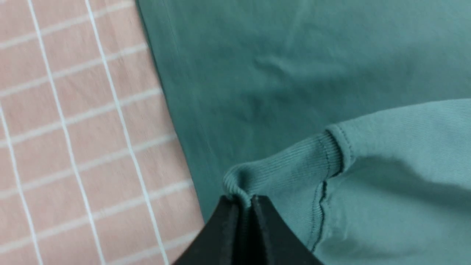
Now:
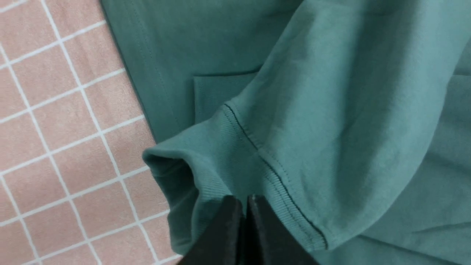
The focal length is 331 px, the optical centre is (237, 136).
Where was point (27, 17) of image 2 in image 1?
out of view
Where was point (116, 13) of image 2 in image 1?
out of view
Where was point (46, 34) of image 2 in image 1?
out of view
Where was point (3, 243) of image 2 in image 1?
out of view
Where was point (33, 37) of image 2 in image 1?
out of view
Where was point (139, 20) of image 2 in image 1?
out of view
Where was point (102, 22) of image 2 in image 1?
out of view
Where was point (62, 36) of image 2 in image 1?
out of view
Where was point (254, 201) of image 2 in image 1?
on the gripper
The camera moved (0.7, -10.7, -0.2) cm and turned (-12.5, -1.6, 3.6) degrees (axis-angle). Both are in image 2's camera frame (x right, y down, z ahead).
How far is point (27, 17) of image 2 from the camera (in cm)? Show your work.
Same point in image 1: out of view, so can't triangulate
Depth by eye ≈ 26.1 cm
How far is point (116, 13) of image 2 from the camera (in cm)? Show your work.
Same point in image 1: out of view, so can't triangulate
Depth by eye ≈ 25.4 cm
